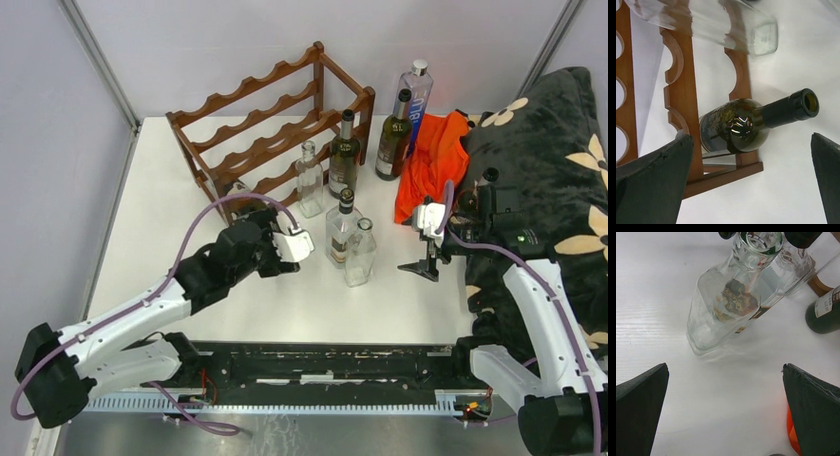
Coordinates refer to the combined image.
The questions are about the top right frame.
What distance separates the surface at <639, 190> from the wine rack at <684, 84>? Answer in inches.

Roughly 7.5 in.

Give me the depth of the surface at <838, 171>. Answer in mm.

The camera is 94 mm from the surface at <838, 171>.

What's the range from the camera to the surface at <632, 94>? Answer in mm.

It's roughly 418 mm from the lens.

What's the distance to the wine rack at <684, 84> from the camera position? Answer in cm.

That's 26.0 cm.

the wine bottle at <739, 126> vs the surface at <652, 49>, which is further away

Probably the surface at <652, 49>.

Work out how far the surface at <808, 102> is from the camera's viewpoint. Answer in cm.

Maybe 18.5 cm.

